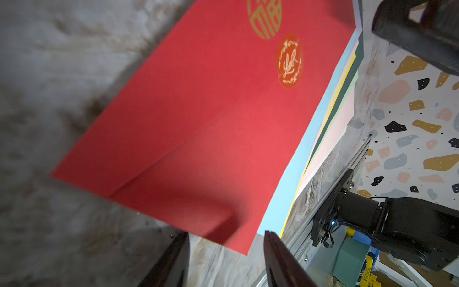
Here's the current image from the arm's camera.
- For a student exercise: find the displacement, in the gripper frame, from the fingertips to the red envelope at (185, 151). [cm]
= 2 left, 5 up, 0 forward
